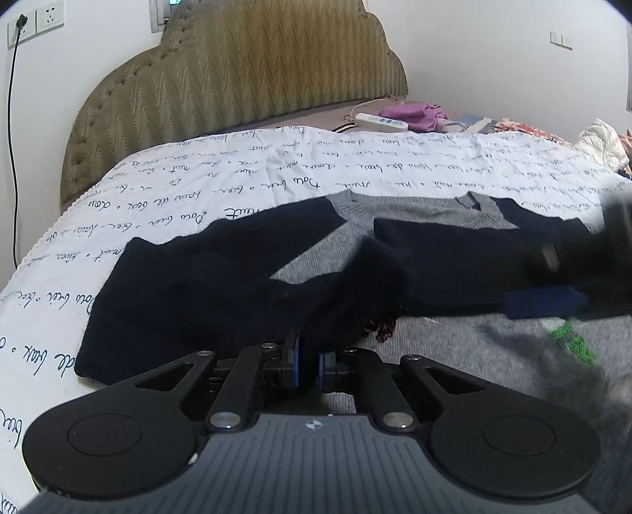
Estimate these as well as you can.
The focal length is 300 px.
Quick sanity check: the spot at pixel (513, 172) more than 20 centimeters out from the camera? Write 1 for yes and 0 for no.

1

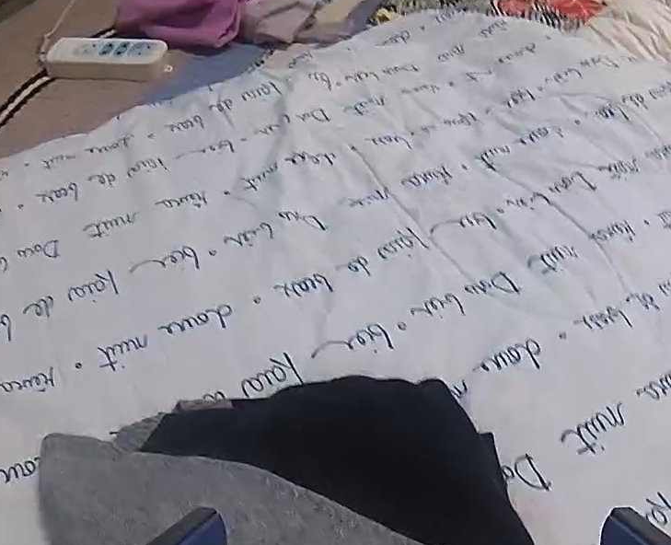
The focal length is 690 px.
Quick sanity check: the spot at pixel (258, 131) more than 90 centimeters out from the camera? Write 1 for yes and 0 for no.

0

